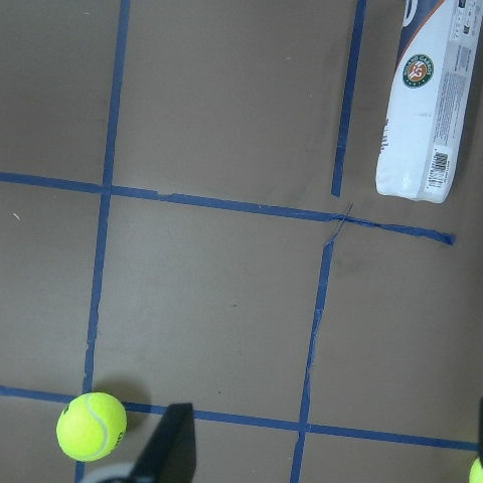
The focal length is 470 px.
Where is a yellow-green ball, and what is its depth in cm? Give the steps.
Location: (92, 425)
Endpoints: (69, 404), (114, 448)
Apparent size = √((114 − 69)² + (448 − 404)²) = 63 px
Real size ≈ 6.3 cm
Distance = focal length × real size ÷ apparent size = 470 × 6.3 ÷ 63 = 47.0 cm
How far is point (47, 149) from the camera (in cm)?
49.4
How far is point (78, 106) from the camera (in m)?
0.490
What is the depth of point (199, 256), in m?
0.507
